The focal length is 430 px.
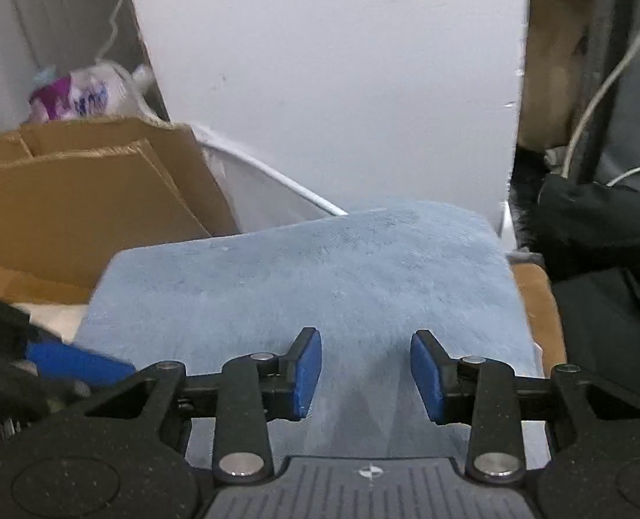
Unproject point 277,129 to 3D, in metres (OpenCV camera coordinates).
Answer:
(-0.028, -0.082, 0.264)

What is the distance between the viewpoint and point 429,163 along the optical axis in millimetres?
264

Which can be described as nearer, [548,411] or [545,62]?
[548,411]

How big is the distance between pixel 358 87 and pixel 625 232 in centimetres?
19.3

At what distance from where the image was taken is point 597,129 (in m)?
0.31

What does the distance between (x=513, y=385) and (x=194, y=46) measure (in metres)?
0.25

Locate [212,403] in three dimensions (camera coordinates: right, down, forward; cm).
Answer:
(-2.2, 2.9, 8.3)

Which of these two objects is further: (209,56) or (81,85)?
(81,85)

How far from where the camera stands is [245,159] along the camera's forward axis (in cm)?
27.9

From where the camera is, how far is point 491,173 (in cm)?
26.2

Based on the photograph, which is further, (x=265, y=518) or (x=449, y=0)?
(x=449, y=0)

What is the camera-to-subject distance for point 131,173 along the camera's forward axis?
9.93 inches

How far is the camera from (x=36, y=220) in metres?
0.35

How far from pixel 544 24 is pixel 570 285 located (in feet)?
1.13

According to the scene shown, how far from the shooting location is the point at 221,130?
0.27 m

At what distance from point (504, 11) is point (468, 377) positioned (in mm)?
198

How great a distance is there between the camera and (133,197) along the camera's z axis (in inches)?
10.78
